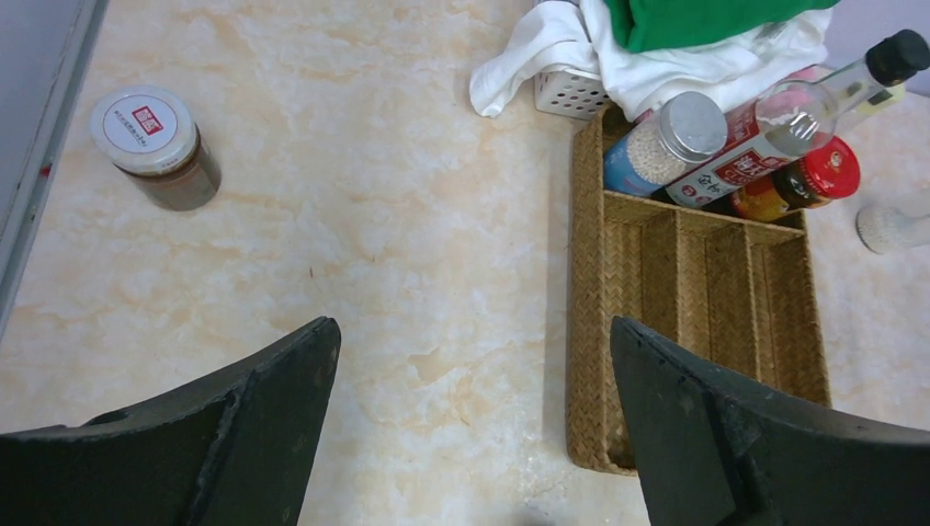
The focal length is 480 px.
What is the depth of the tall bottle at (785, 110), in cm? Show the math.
Physical size ~ 6.0 cm
Edges: (773, 87), (807, 152)
Size in pixels = sqrt((807 - 773)**2 + (152 - 87)**2) = 73 px
Distance from the camera = focal length * physical size / size in pixels = 480 * 6.0 / 73 = 39.5 cm
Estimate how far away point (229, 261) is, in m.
0.404
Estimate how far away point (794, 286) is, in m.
0.515
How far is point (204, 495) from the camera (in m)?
0.074
